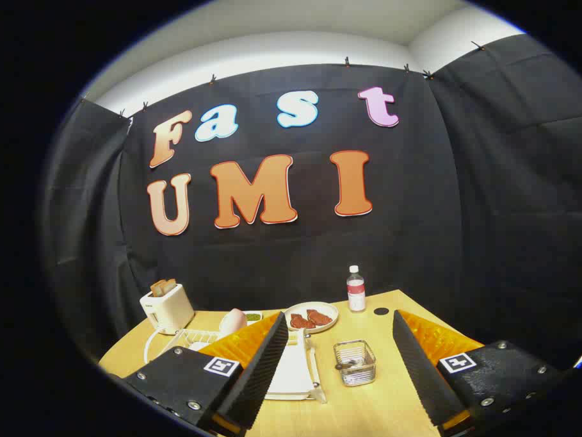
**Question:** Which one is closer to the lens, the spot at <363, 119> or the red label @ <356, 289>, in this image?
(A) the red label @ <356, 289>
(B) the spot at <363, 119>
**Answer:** (A)

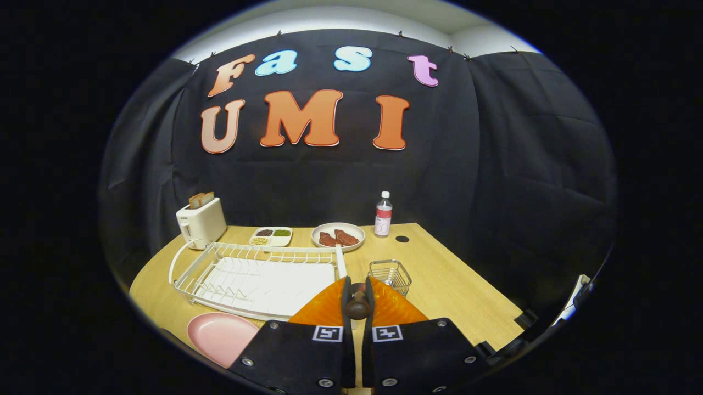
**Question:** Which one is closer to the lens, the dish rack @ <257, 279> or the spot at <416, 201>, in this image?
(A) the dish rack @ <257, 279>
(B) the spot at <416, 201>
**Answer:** (A)

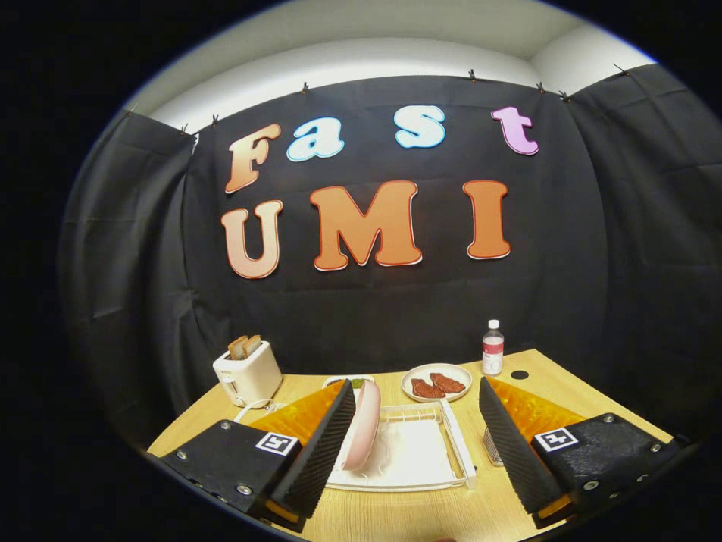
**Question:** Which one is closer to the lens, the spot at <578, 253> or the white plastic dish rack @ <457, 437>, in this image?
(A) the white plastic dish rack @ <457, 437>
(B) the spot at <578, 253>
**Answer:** (A)

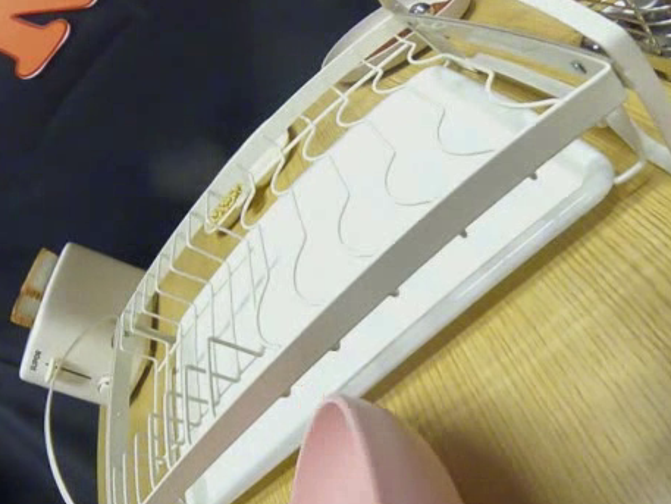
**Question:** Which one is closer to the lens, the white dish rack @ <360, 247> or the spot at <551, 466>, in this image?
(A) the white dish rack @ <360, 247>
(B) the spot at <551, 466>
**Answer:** (B)

